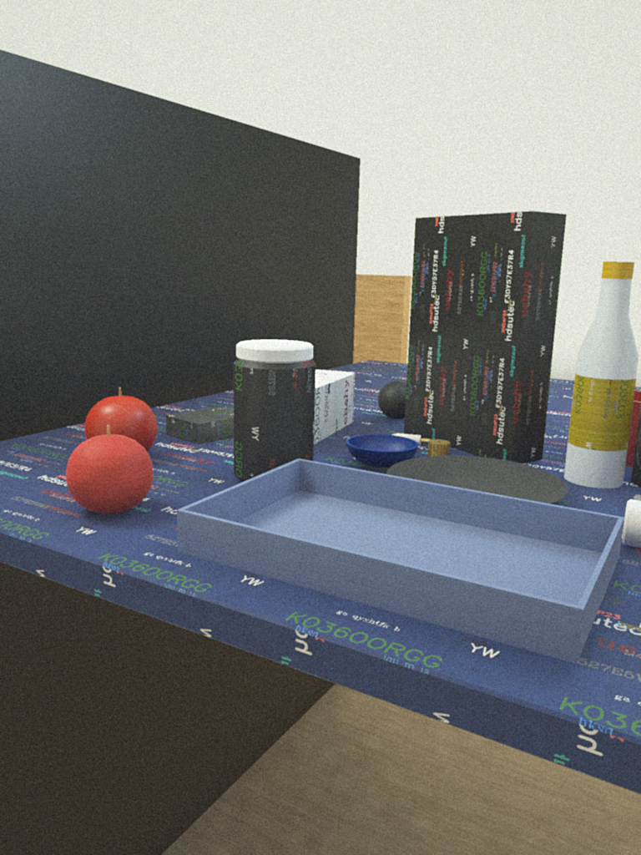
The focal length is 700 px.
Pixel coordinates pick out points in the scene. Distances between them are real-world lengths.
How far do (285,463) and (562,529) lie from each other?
0.882 feet

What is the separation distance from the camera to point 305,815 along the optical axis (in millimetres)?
1443

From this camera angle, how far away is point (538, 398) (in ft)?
2.672

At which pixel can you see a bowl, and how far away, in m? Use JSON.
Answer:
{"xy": [381, 444], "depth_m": 0.842}

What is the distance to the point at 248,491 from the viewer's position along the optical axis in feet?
2.024

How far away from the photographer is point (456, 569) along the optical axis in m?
0.523

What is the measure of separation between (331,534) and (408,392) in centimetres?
40.1

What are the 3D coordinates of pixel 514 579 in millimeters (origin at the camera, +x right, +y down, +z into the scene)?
(140, 110, 507)

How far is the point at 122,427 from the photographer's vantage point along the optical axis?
29.66 inches

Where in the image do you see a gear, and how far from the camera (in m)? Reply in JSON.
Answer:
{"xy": [438, 447], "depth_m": 0.816}

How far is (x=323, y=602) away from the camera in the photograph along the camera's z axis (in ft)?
1.551

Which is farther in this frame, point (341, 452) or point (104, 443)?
point (341, 452)

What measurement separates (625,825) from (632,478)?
1055 mm

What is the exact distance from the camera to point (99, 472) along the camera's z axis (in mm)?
591

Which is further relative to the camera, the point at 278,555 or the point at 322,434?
the point at 322,434

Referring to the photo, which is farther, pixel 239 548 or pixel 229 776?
pixel 229 776

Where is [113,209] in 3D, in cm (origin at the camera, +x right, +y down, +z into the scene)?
(-30.1, -31.8, 102.8)

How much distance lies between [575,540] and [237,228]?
913 millimetres

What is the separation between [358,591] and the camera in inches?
18.59
